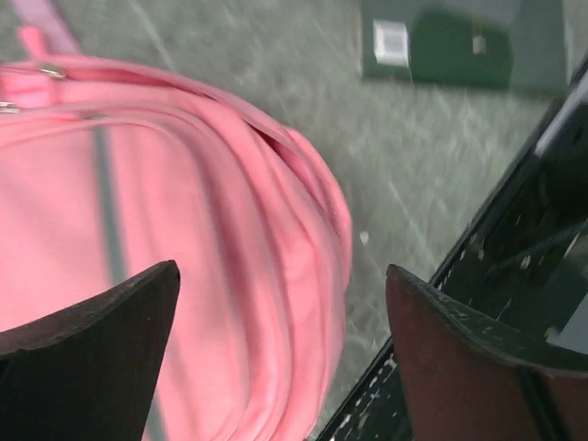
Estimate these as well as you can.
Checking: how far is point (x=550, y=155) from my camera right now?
40 cm

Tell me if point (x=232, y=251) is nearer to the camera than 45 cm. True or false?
true

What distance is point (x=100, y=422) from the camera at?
9 cm

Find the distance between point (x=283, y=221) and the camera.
28 cm

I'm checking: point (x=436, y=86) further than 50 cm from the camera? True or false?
false

